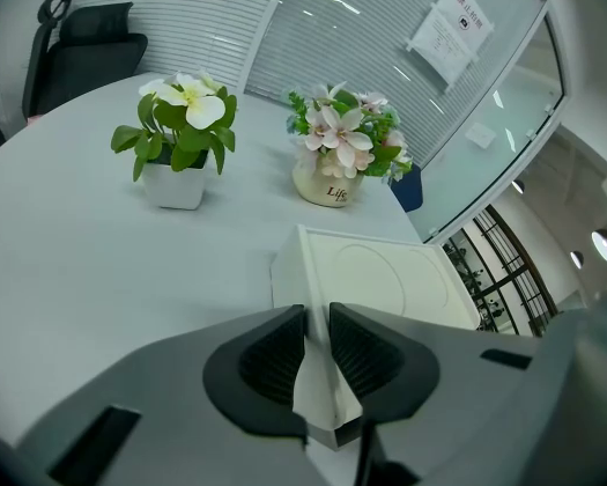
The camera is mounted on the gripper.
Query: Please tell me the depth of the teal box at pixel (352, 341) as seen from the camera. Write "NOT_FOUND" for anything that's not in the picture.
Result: NOT_FOUND
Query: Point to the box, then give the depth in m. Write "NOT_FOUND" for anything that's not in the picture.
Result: (392, 281), 0.157 m
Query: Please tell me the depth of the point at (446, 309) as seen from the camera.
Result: 0.165 m
